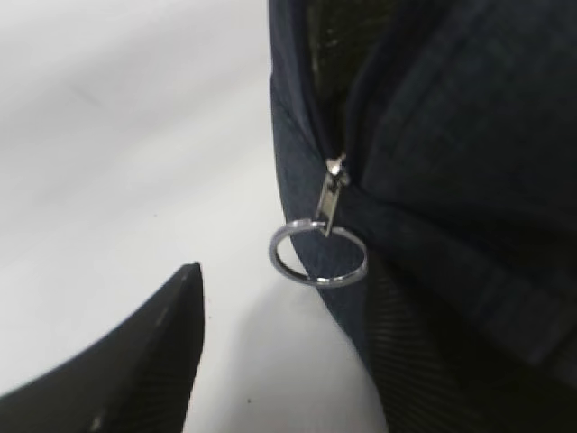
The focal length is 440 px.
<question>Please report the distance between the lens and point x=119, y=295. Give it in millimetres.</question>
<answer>191 mm.</answer>
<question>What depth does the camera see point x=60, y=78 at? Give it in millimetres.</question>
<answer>The depth is 297 mm.</answer>
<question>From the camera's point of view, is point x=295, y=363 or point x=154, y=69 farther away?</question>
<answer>Point x=154, y=69, I'd say.</answer>
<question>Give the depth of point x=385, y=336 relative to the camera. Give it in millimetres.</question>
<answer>Around 105 mm.</answer>
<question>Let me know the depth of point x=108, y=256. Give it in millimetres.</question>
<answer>It's about 204 mm away.</answer>
